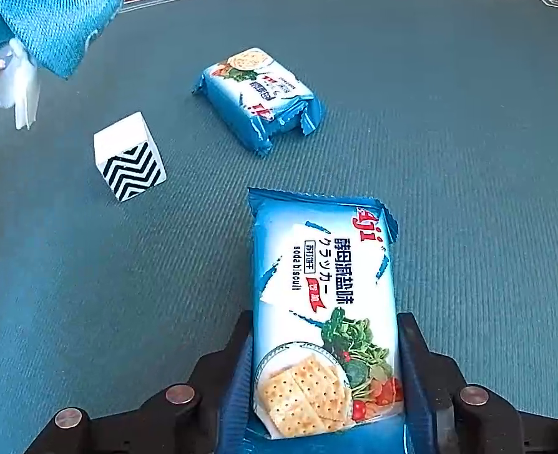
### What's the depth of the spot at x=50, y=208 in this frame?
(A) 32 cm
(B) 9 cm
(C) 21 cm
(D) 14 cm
(C) 21 cm

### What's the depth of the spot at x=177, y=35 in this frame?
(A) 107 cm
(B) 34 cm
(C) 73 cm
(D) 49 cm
(B) 34 cm

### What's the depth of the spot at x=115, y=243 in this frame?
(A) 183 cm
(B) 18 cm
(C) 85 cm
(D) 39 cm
(B) 18 cm

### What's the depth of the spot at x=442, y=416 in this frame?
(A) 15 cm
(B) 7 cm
(B) 7 cm

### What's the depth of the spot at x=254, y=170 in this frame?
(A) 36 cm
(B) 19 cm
(B) 19 cm

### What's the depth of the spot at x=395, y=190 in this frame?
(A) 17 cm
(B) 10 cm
(A) 17 cm

